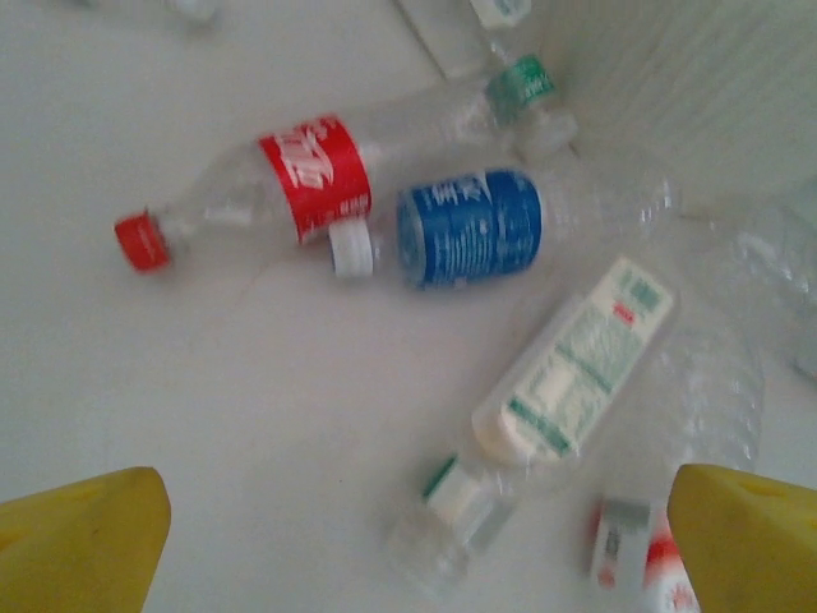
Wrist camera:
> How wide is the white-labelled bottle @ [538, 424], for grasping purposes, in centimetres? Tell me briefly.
About 5.6cm, judging by the image.
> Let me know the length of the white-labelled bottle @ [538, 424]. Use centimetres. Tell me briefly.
19.7cm or so.
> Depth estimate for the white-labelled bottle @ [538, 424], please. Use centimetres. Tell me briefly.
It's about 23.7cm away.
